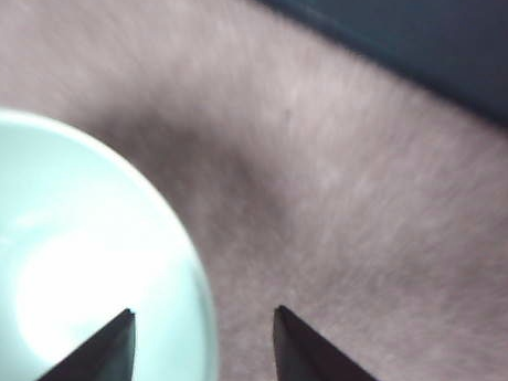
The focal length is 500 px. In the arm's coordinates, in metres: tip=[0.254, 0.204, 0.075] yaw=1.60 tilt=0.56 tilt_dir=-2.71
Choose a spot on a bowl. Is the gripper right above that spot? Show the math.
Bowl: pixel (7, 295)
Spot straight below the gripper: (216, 320)
Offset right in the picture ~ -0.084 m
Offset up in the picture ~ 0.004 m
Picture right, in the arm's axes = (cos(yaw), sin(yaw)) = (cos(1.60), sin(1.60)) = (-0.029, 1.000)
Picture up, in the arm's axes = (-sin(yaw), cos(yaw)) = (-1.000, -0.029)
Move = offset right * picture right + offset up * picture up = -0.084 * (-0.029, 1.000) + 0.004 * (-1.000, -0.029) = (-0.002, -0.084) m
Goal = tip + move = (0.254, 0.204) + (-0.002, -0.084) = (0.252, 0.120) m
Distance to move = sqrt((-0.002)**2 + (-0.084)**2) = 0.084 m
Lined up (within 0.02 m)? 0.084 >= 0.02, so no
